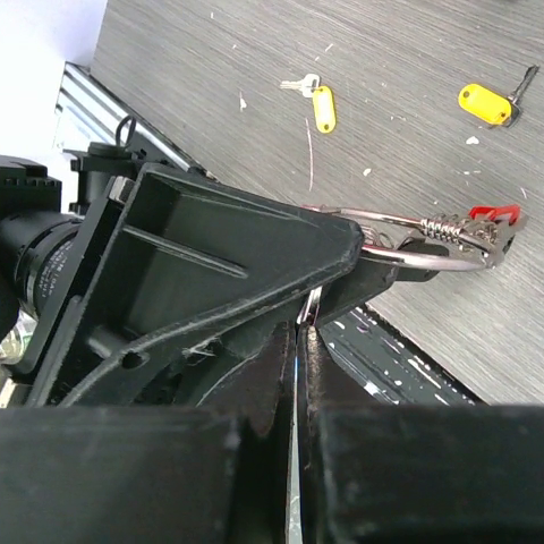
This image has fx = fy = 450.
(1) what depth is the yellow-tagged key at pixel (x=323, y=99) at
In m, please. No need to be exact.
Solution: Approximately 0.47 m.
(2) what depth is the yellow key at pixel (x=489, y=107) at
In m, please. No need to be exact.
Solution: Approximately 0.38 m.
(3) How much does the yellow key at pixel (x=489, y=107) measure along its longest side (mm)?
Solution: Approximately 50 mm.
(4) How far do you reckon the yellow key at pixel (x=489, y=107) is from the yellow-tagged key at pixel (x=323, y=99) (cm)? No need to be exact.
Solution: Approximately 17 cm.
